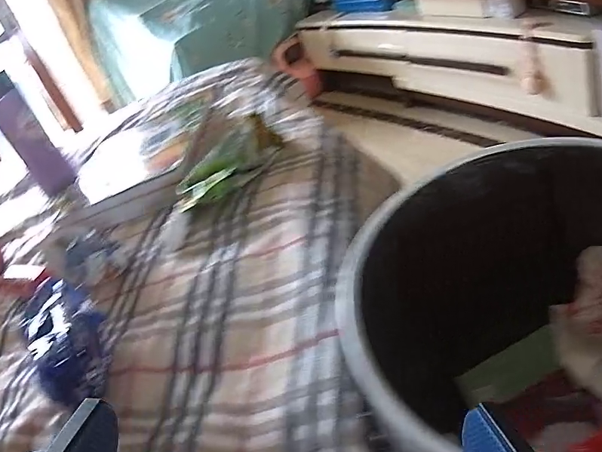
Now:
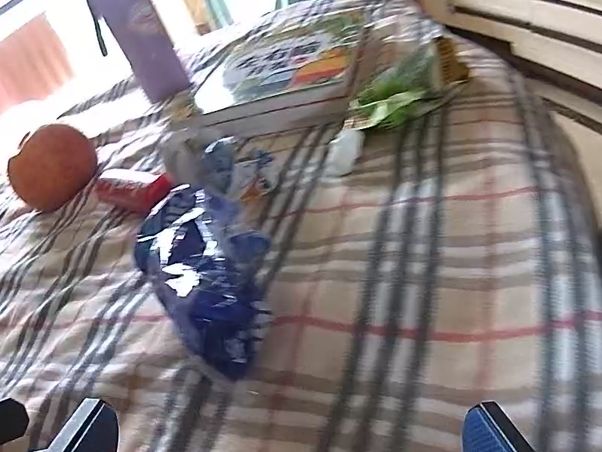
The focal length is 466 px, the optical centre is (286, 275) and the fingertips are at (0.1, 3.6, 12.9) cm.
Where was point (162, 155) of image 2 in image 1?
[44, 252]
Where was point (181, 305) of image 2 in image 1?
[39, 370]
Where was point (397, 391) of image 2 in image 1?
[195, 410]
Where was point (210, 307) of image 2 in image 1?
[54, 368]
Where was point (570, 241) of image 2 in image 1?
[324, 277]
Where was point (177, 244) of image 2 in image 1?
[42, 325]
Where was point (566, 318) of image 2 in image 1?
[310, 339]
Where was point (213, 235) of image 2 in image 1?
[61, 316]
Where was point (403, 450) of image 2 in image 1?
[194, 451]
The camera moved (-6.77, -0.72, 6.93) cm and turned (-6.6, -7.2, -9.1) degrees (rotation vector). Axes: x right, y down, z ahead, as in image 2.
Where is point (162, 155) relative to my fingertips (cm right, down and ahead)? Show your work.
Same point in image 1: (44, 252)
Lens distortion: too large to triangulate
Estimated depth ≈ 29.2 cm
Right of the camera ≈ -8.2 cm
Down from the camera ≈ -7.9 cm
From the fingertips = (right, down, depth) - fingertips = (-8.2, -7.9, 29.2) - (0.1, 3.6, 12.9) = (-8.3, -11.5, 16.3) cm
Between the fingers? no
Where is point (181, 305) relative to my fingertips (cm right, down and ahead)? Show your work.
Same point in image 1: (39, 370)
Lens distortion: too large to triangulate
Estimated depth ≈ 16.7 cm
Right of the camera = (x - centre x) × depth / focal length = (181 - 286) × 16.7 / 466 = -3.8 cm
Down from the camera = (y - centre y) × depth / focal length = (305 - 275) × 16.7 / 466 = 1.1 cm
From the fingertips = (right, down, depth) - fingertips = (-3.8, 1.1, 16.7) - (0.1, 3.6, 12.9) = (-3.9, -2.5, 3.8) cm
Between the fingers? no
